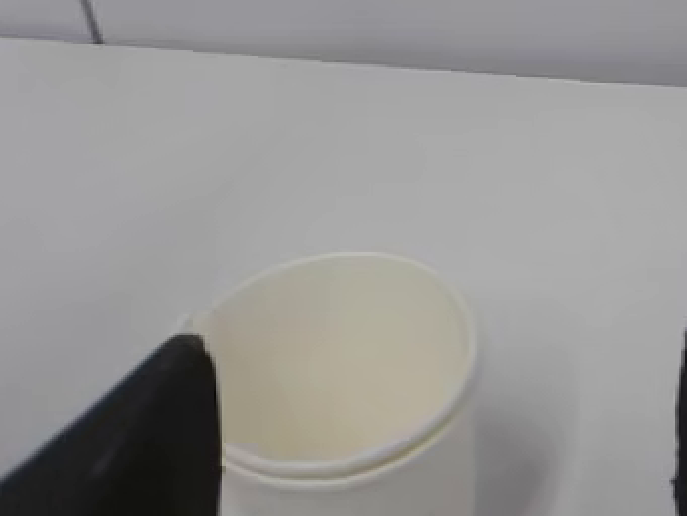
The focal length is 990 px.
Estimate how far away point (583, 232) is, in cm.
40.7
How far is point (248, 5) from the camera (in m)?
0.587
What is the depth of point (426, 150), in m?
0.476
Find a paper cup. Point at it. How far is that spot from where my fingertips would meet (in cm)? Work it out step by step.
Where the fingertips would meet: pixel (446, 388), depth ≈ 12.1 cm
Paper cup: pixel (345, 353), depth ≈ 26.5 cm
Forward = object depth - fingertip depth = 26.5 - 12.1 = 14.4 cm
Right of the fingertips ≈ -2.8 cm
Down from the fingertips ≈ 2.1 cm
Distance = sqrt(forward^2 + right^2 + down^2) = sqrt(14.4^2 + (-2.8)^2 + 2.1^2) = 14.8 cm
